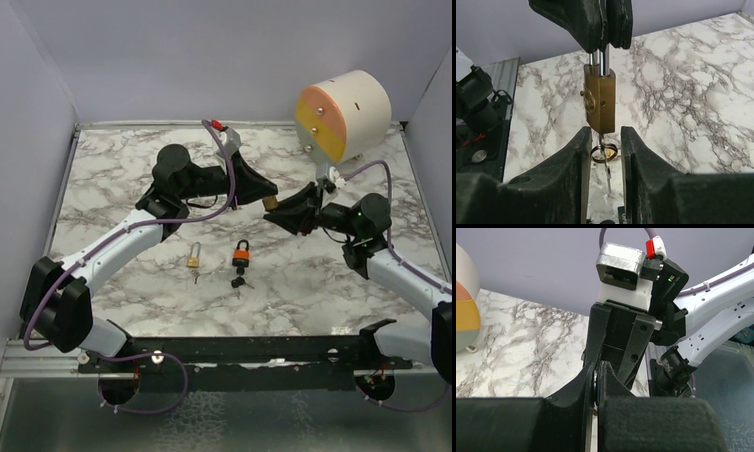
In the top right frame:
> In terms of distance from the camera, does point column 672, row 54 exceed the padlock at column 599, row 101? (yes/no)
yes
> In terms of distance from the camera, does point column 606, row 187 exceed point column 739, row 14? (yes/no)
no
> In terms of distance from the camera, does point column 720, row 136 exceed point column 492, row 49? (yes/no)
no
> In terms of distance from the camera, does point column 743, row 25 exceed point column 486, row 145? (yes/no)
yes
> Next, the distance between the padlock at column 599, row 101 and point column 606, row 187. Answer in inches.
13.0 inches
